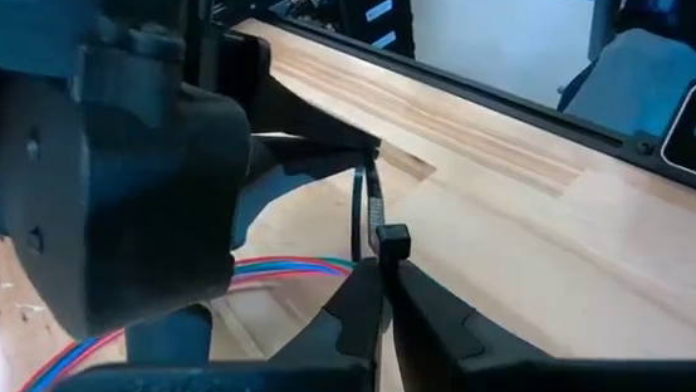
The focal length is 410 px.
The depth at the spot at x=147, y=39 is eight centimetres.
Seen from the camera, the spot at x=204, y=238 lies at a depth of nine centimetres.
From where the picture was taken, the spot at x=3, y=319 is about twenty-two centimetres away.
Seen from the camera, the spot at x=539, y=28 lies further off than the spot at x=87, y=55 by about one hundred sixty-two centimetres.
Between the spot at x=10, y=302 and the spot at x=113, y=269, the object deeper in the scene is the spot at x=10, y=302.
The spot at x=87, y=55 lies at a distance from the spot at x=539, y=28 of about one hundred ninety-five centimetres.
